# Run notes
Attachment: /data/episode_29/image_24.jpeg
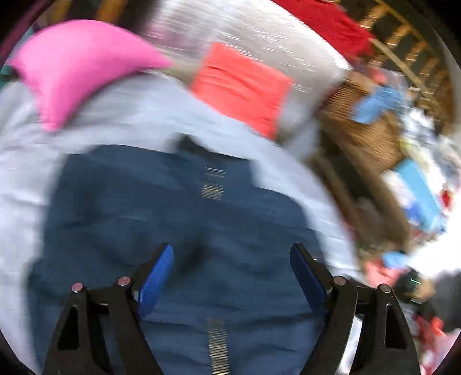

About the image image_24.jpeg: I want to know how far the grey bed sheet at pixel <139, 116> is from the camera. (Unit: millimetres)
339 mm.
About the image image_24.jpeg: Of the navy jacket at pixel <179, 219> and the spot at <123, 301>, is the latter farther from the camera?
Nope.
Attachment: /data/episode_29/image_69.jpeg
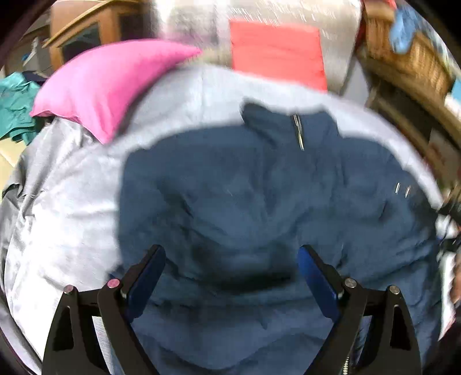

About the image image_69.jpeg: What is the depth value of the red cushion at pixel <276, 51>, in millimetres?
480 mm.
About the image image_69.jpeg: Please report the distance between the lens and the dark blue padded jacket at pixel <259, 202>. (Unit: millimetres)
187 mm.
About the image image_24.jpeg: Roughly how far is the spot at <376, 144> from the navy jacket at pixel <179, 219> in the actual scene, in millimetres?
768 mm.
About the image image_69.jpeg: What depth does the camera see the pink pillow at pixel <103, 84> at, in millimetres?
206 mm.
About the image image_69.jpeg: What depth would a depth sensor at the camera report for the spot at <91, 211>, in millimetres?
188 mm.
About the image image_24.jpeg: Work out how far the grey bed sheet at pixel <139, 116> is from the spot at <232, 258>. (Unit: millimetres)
368 mm.
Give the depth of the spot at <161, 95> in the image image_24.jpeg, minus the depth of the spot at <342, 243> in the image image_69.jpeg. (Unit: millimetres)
222 mm.
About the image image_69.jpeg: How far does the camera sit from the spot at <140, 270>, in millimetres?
75 mm.
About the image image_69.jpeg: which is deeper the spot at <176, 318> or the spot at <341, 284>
The spot at <176, 318>.
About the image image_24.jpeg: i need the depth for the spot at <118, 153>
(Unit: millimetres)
230 mm.
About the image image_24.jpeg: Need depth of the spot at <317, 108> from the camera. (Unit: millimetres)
795 mm.
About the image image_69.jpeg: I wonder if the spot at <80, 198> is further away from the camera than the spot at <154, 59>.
Nope.
